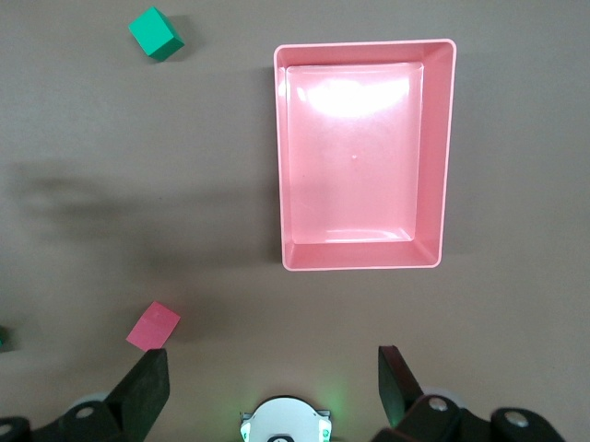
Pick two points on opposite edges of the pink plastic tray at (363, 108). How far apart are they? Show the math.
True size ≈ 32.4 cm
Edge pixels: (364, 43), (372, 267)
Size in the image = √((372 − 364)² + (267 − 43)²) = 224 px
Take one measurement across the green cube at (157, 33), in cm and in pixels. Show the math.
True size ≈ 5.4 cm
Edge pixels: (141, 45), (171, 24)
Size in the image = √((171 − 141)² + (45 − 24)²) = 37 px
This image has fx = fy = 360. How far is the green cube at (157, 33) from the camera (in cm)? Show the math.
Depth = focal length × true size ÷ size in the image = 360 × 5.4 ÷ 37 = 52.5 cm
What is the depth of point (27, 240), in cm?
65.2
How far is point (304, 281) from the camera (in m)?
0.664
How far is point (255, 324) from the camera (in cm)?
69.1
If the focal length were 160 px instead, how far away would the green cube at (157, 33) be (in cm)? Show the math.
Depth = focal length × true size ÷ size in the image = 160 × 5.4 ÷ 37 = 23.4 cm
